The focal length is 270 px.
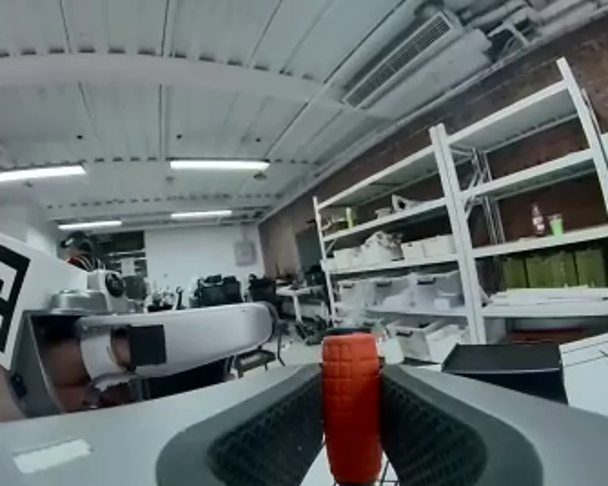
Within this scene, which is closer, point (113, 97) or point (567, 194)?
point (567, 194)

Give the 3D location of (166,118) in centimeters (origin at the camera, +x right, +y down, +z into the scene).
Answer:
(-159.1, -136.6, 283.3)

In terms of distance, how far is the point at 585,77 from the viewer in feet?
3.88

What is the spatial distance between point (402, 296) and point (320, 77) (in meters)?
2.29

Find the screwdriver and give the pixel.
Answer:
[351, 432]

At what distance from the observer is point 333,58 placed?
2224mm

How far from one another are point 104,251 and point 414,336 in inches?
246.29

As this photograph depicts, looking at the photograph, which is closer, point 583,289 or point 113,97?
point 583,289

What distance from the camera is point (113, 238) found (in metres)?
5.57

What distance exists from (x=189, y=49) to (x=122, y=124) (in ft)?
4.58

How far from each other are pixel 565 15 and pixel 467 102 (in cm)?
119.1

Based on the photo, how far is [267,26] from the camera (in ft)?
5.85

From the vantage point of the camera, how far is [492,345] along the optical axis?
54.5 cm

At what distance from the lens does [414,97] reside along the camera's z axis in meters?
2.38

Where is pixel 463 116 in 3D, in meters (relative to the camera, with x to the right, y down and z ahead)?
(1.535, -1.242, 2.231)

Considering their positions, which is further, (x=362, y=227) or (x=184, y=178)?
(x=184, y=178)

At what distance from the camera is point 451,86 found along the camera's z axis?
2.18 m

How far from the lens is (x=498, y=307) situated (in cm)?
159.4
